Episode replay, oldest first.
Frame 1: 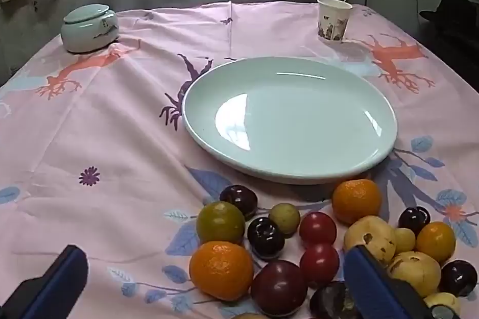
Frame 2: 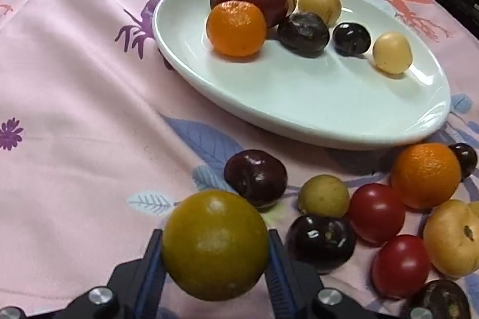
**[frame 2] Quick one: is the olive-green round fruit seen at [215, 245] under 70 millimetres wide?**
yes

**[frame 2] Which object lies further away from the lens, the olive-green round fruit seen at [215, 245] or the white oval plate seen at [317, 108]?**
the white oval plate

